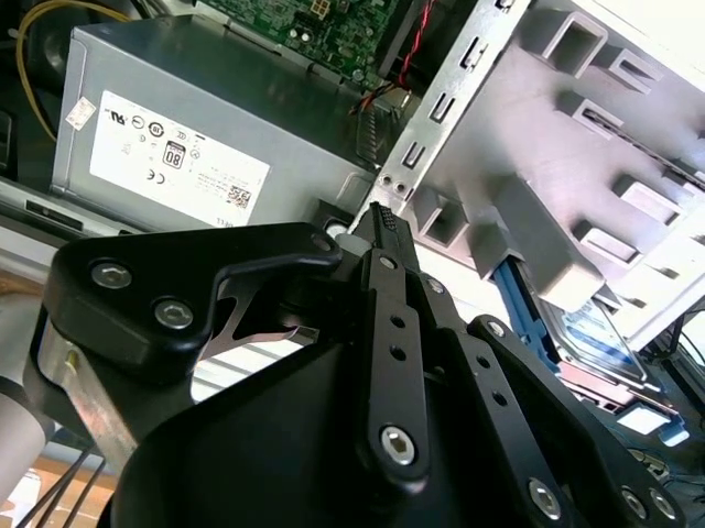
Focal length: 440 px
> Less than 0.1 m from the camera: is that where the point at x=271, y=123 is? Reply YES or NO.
NO.
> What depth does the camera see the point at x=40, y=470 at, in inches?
32.1 in.
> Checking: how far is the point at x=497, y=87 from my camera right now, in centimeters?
32.3 cm.
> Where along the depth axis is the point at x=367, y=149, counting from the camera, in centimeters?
22.6 cm.
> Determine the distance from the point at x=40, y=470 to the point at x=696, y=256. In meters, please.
1.077 m.
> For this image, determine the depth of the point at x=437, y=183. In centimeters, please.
36.4 cm.
